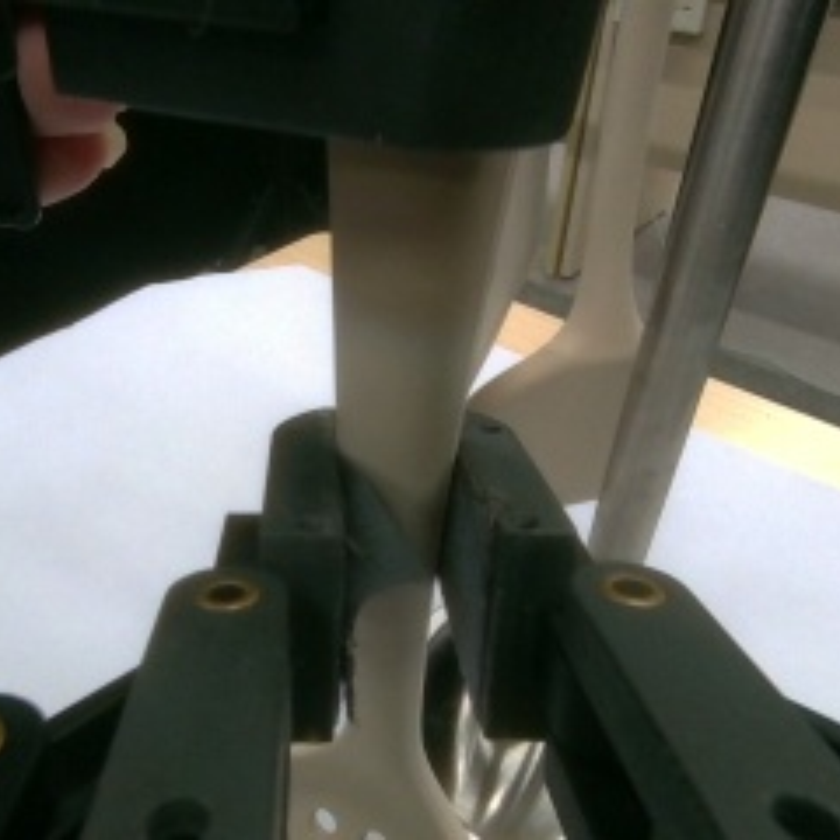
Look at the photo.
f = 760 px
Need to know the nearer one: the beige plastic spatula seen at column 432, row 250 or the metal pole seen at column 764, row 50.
the beige plastic spatula
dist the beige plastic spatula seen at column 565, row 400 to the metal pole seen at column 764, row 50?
0.115 m
